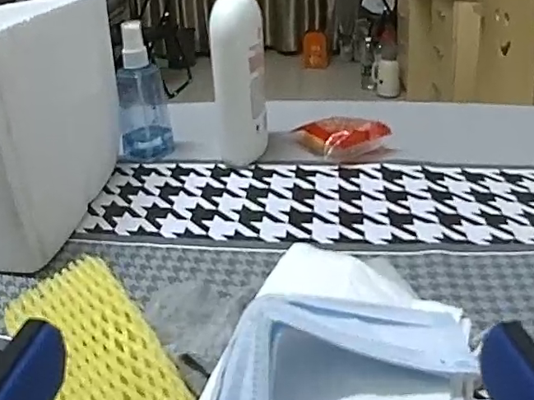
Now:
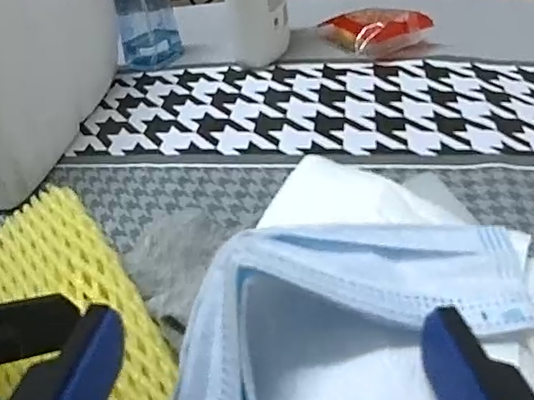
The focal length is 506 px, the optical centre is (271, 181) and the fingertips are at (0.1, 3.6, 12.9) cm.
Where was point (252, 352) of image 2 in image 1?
[274, 381]
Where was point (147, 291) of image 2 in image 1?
[163, 340]
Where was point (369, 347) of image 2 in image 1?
[364, 379]
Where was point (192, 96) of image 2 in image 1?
[185, 188]
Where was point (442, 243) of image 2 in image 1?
[400, 315]
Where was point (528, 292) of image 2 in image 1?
[467, 348]
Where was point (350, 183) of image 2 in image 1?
[329, 262]
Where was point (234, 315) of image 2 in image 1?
[266, 354]
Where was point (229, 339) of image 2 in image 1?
[260, 371]
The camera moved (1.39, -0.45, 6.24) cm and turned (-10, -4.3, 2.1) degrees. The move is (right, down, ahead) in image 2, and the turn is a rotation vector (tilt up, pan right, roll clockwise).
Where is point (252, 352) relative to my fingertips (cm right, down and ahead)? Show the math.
Match in image 1: (274, 381)
Lens distortion: too large to triangulate
Estimated depth ≈ 12.2 cm
Right of the camera ≈ -0.5 cm
Down from the camera ≈ 4.3 cm
Offset = (right, down, depth) - fingertips = (-0.5, 4.3, 12.2) - (0.1, 3.6, 12.9) = (-0.6, 0.7, -0.7) cm
Would the fingertips close on that exact spot? yes
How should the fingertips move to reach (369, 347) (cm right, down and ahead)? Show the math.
Match in image 1: (364, 379)
Lens distortion: too large to triangulate
Estimated depth ≈ 12.0 cm
Right of the camera ≈ 2.4 cm
Down from the camera ≈ 4.2 cm
Offset = (right, down, depth) - fingertips = (2.4, 4.2, 12.0) - (0.1, 3.6, 12.9) = (2.3, 0.6, -0.9) cm
Would the fingertips close on that exact spot? maybe
